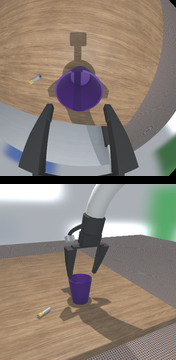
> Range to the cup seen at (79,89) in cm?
about 21.3 centimetres
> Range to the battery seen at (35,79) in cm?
about 19.9 centimetres
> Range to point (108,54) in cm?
about 19.7 centimetres
